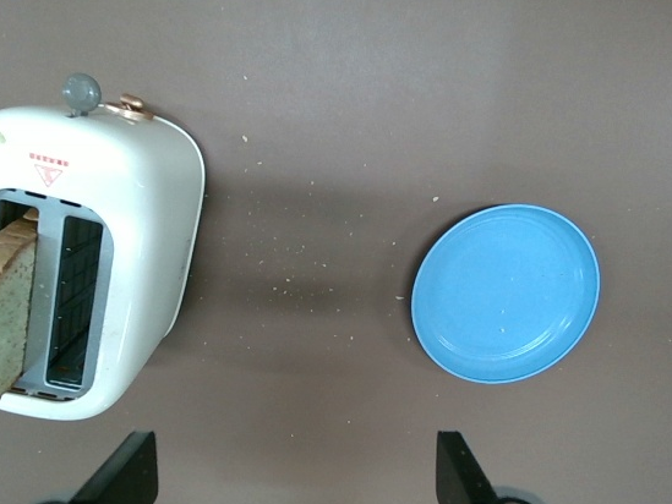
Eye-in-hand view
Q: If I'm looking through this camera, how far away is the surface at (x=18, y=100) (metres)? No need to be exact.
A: Depth: 0.43 metres.
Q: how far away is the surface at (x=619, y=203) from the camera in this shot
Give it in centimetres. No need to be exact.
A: Close to 50 centimetres.
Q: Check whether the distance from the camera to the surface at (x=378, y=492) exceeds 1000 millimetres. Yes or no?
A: No
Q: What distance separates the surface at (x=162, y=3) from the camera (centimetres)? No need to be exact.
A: It's 42 centimetres away.
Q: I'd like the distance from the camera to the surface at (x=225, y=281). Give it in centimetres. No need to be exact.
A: Roughly 49 centimetres.
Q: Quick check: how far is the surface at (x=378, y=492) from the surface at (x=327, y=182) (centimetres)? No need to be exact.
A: Roughly 39 centimetres in a straight line.
